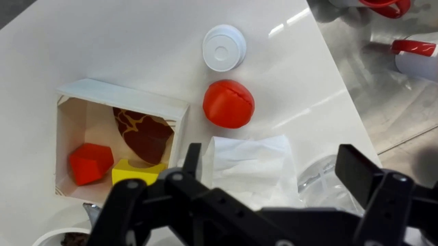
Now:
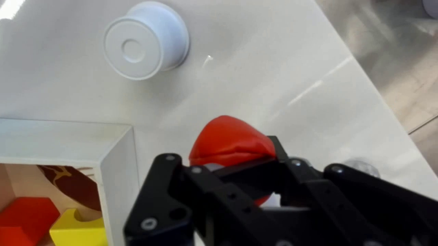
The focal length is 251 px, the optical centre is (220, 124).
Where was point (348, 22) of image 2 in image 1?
[340, 63]
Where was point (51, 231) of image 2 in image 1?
[113, 169]
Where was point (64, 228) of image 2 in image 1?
[123, 169]
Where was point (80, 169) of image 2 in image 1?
[167, 121]
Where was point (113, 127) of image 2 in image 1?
[178, 101]
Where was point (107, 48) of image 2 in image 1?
[206, 49]
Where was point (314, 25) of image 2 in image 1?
[323, 59]
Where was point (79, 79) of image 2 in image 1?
[163, 64]
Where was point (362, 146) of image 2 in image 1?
hidden
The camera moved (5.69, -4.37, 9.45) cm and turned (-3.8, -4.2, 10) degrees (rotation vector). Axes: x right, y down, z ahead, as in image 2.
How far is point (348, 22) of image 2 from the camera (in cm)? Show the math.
Same point in image 1: (340, 63)
Lens distortion: small
With the camera's turn undone = (340, 63) rotated by (3.8, 4.2, -10) degrees = (351, 19)
Disparity in x = 351 - 348 = 3 px, too small to triangulate
Estimated depth ≈ 35.0 cm
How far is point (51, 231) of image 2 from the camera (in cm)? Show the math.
Same point in image 1: (113, 169)
Lens distortion: small
With the camera's turn undone = (113, 169) rotated by (3.8, 4.2, -10) degrees = (143, 167)
Disparity in x = 143 - 51 = 92 px
Pixels from centre = 143 - 220 = -77 px
Depth = (focal length * move right - pixels from centre * move ahead) / disparity = (251 * 5.69 - (-77) * 9.45) / 92 = (1428.19 - (-727.65)) / 92 = 2155.84 / 92 = 23.4 cm
